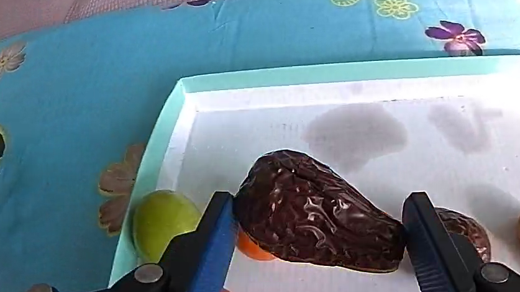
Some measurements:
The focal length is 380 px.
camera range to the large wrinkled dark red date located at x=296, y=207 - 10.7 cm
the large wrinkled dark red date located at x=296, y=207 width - 2.8 cm
